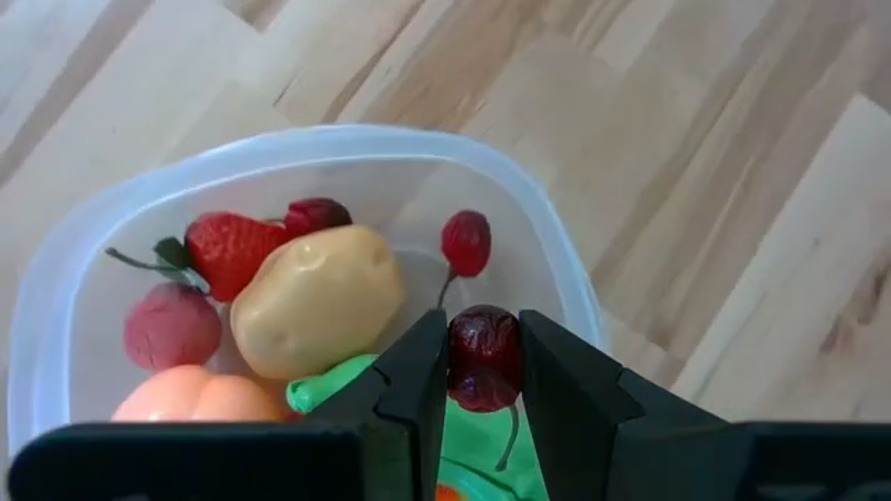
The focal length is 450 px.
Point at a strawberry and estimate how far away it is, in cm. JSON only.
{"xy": [231, 251], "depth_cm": 14.7}
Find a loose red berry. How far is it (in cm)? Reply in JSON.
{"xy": [465, 240], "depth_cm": 15.9}
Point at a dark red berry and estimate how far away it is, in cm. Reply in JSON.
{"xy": [483, 358], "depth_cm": 9.7}
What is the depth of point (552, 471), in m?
0.084
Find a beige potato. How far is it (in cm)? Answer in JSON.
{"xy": [318, 301], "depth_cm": 13.8}
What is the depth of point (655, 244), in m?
0.180
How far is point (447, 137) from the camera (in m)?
0.178
